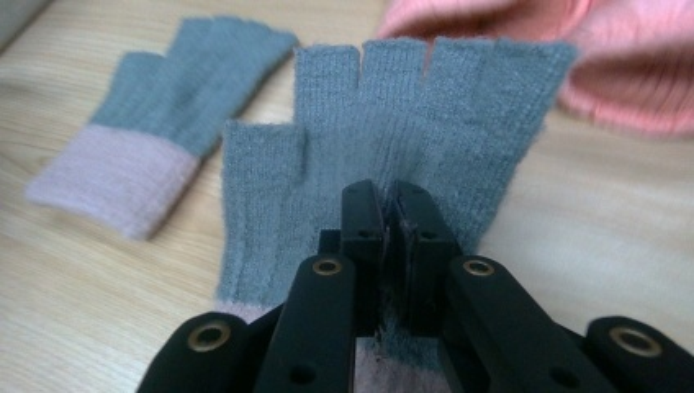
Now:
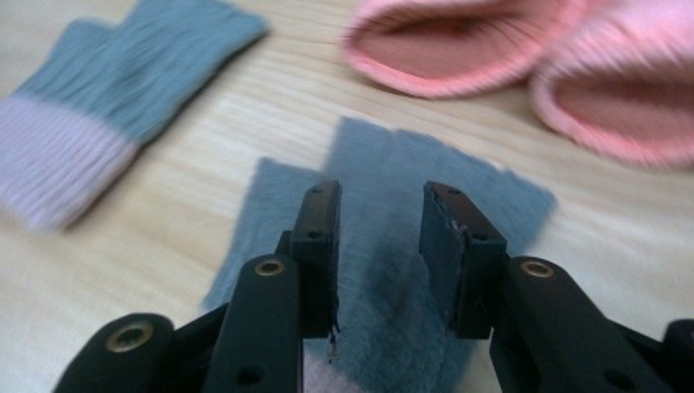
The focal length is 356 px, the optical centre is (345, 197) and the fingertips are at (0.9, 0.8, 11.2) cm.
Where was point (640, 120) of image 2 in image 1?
[657, 95]
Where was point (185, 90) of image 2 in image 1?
[235, 106]
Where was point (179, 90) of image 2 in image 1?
[230, 107]
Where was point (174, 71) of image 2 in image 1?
[223, 90]
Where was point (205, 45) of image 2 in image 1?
[247, 64]
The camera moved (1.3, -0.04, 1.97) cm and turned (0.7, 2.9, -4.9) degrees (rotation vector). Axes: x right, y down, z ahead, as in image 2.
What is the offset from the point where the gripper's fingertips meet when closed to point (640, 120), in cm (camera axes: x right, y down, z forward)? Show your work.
Same point in image 1: (657, 95)
Lens distortion: small
Corrected for the turn = (657, 95) rotated by (-0.7, -2.9, 4.9) degrees = (633, 129)
Disparity in y = 129 - 120 = 9 px, too small to triangulate
Depth by eye ≈ 14.0 cm
Right of the camera = (x - centre x) * depth / focal length = (640 - 345) * 14.0 / 356 = 11.6 cm
Down from the camera = (y - centre y) * depth / focal length = (120 - 197) * 14.0 / 356 = -3.0 cm
From the fingertips = (right, down, depth) - fingertips = (11.6, -3.0, 14.0) - (0.9, 0.8, 11.2) = (10.7, -3.8, 2.8) cm
If I closed now, would that point be between the fingertips? no
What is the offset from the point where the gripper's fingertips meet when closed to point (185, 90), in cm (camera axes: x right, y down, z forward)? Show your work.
Same point in image 1: (235, 106)
Lens distortion: small
Corrected for the turn = (235, 106) rotated by (-0.7, -2.9, 4.9) degrees = (224, 99)
Disparity in x = 224 - 185 = 39 px
Pixels from centre = 224 - 345 = -121 px
Depth = (focal length * move right - pixels from centre * move ahead) / disparity = (356 * 1.3 - (-121) * 1.97) / 39 = (462.8 - (-238.37)) / 39 = 701.17 / 39 = 18.0 cm
Right of the camera = (x - centre x) * depth / focal length = (185 - 345) * 18.0 / 356 = -8.1 cm
Down from the camera = (y - centre y) * depth / focal length = (90 - 197) * 18.0 / 356 = -5.4 cm
From the fingertips = (right, down, depth) - fingertips = (-8.1, -5.4, 18.0) - (0.9, 0.8, 11.2) = (-9.0, -6.2, 6.8) cm
If I closed now, would that point be between the fingertips? no
